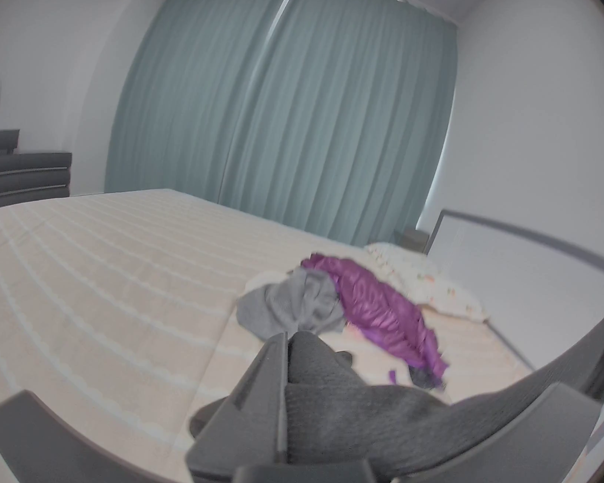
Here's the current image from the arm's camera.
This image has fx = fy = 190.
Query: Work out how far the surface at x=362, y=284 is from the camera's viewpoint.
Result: About 43.3 centimetres.
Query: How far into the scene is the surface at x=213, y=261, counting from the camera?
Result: About 50.8 centimetres.
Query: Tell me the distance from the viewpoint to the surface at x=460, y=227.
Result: About 96.1 centimetres.
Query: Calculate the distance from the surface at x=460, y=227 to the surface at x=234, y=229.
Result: About 126.5 centimetres.
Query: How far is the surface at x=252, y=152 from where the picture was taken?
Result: About 142.2 centimetres.
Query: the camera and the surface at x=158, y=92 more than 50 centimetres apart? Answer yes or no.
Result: Yes.
